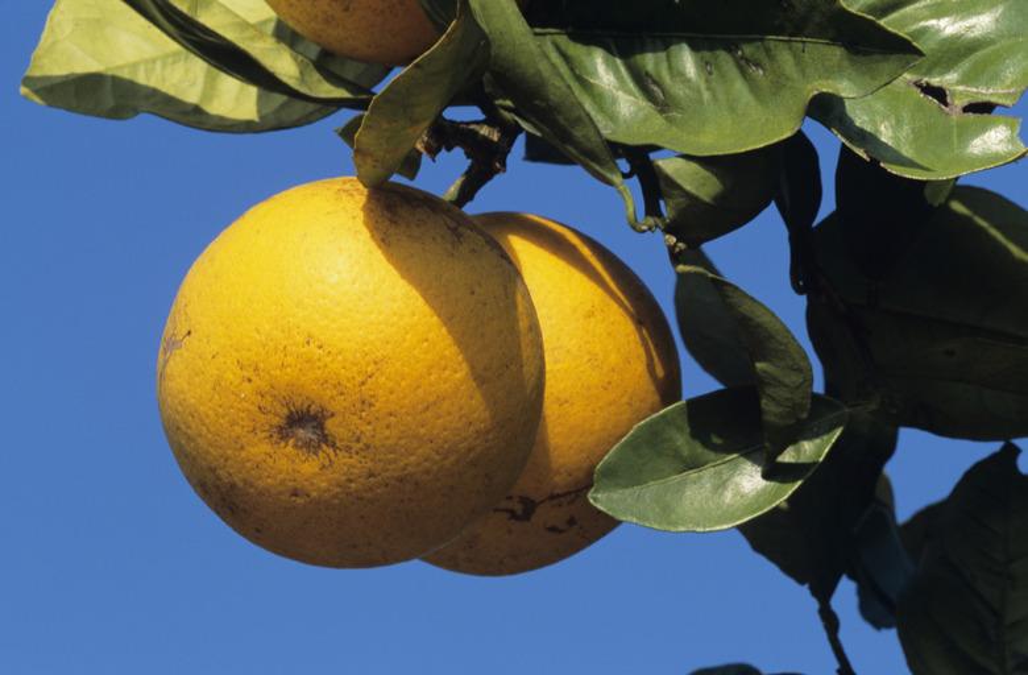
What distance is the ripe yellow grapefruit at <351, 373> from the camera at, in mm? 617 millimetres from the camera.
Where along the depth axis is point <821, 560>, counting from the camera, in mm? Point <821, 560> sits about 785 millimetres away.
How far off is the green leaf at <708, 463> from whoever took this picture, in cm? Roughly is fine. About 66 centimetres.
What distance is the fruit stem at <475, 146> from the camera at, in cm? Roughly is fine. That's 69 centimetres.
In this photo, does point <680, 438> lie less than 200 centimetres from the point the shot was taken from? yes
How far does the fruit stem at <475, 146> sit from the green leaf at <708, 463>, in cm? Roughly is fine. Around 11 centimetres.
